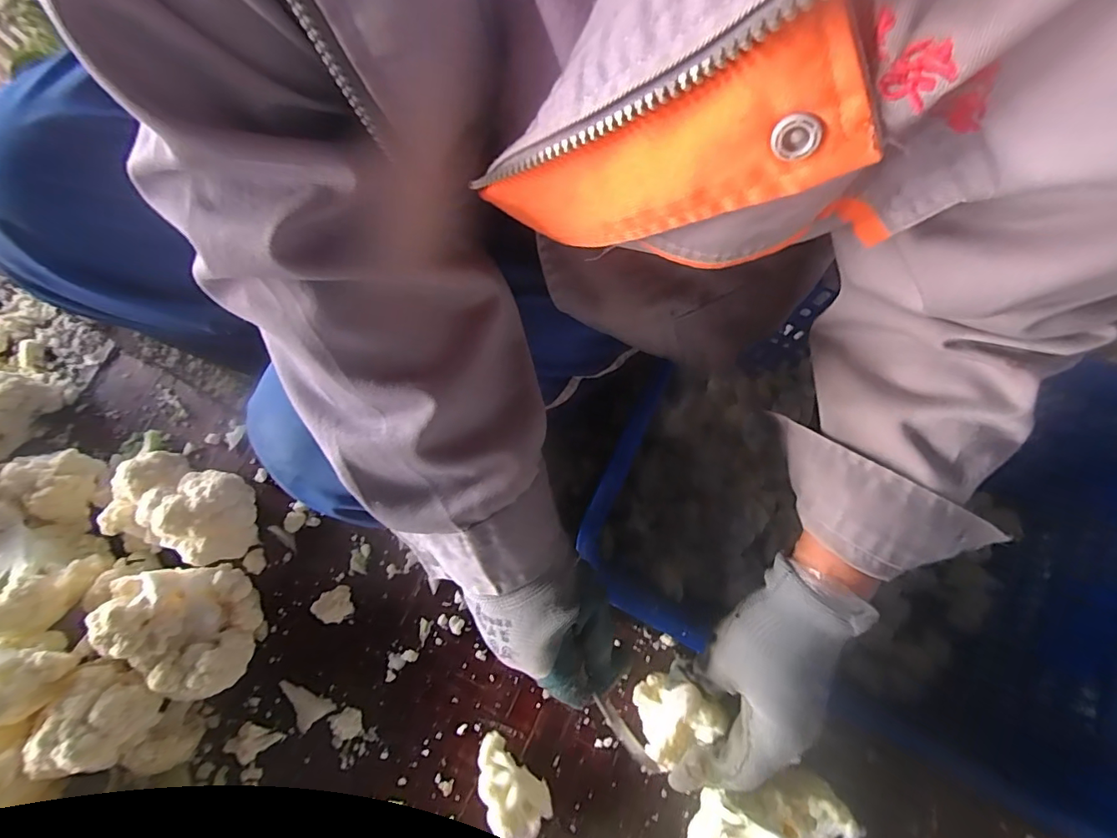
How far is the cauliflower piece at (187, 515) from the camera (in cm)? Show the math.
Edge pixels: (110, 484), (258, 535)
Physical size ≈ 11.5 cm
Apparent size = √((258 - 110)² + (535 - 484)²) = 157 px
Focal length ≈ 510 px
Depth = focal length · physical size / apparent size = 510 · 11.5 / 157 = 37.4 cm
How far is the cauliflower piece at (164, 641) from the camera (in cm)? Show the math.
Edge pixels: (84, 623), (265, 623)
Physical size ≈ 12.5 cm
Apparent size = 265 - 84 = 181 px
Depth = focal length · physical size / apparent size = 510 · 12.5 / 181 = 35.2 cm
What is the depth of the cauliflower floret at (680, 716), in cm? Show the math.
Edge pixels: (649, 674), (696, 746)
Physical size ≈ 5.7 cm
Apparent size = √((696 - 649)² + (746 - 674)²) = 86 px
Depth = focal length · physical size / apparent size = 510 · 5.7 / 86 = 33.8 cm
